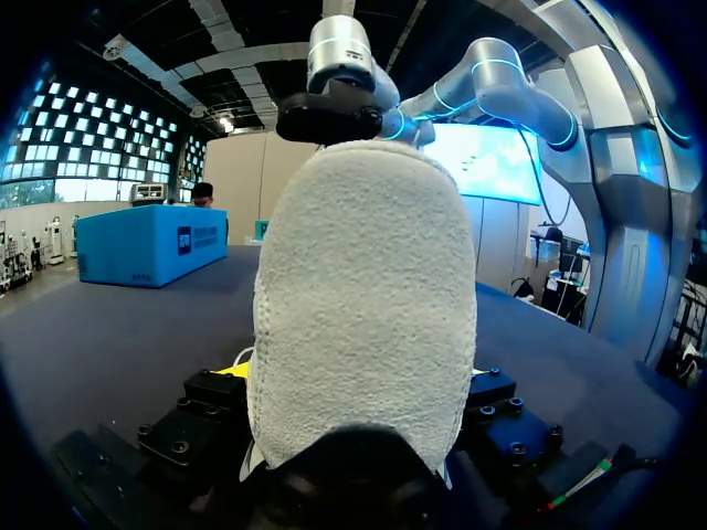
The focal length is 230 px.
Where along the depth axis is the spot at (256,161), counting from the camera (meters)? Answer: 2.18
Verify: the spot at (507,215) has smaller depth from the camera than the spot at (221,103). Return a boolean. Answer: true
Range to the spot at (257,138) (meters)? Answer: 2.12
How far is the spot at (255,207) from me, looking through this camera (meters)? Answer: 2.28
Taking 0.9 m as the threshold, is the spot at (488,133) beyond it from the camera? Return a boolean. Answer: true
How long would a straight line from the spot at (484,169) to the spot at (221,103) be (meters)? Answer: 5.59
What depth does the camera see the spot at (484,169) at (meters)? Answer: 1.55
